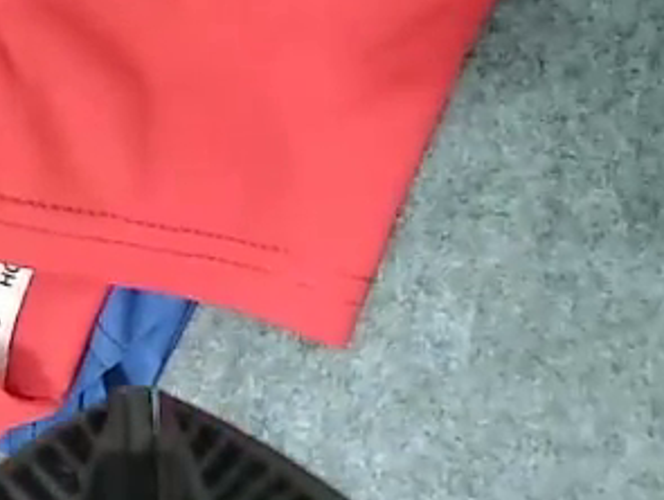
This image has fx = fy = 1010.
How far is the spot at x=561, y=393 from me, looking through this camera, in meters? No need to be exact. 0.24
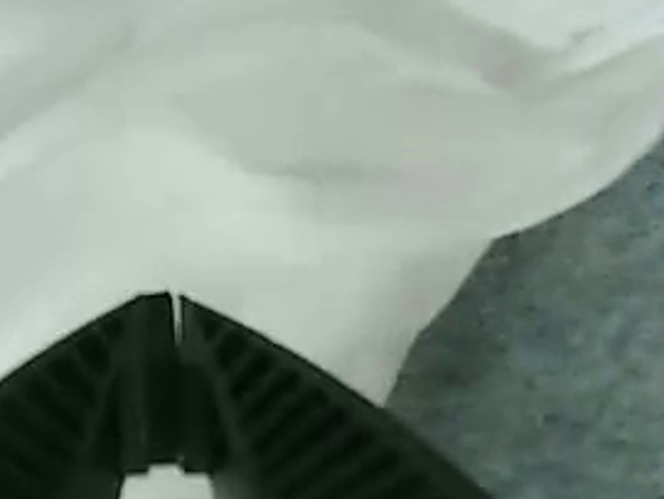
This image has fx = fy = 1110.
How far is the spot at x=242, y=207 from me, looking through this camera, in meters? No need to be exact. 0.16
